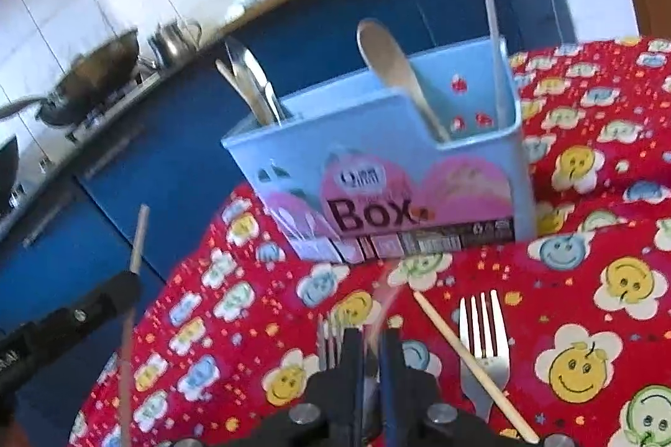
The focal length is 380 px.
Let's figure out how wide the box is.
Roughly 5.0 inches
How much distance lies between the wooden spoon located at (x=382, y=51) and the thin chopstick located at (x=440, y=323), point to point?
Roughly 6.4 inches
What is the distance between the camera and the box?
Roughly 8.6 inches
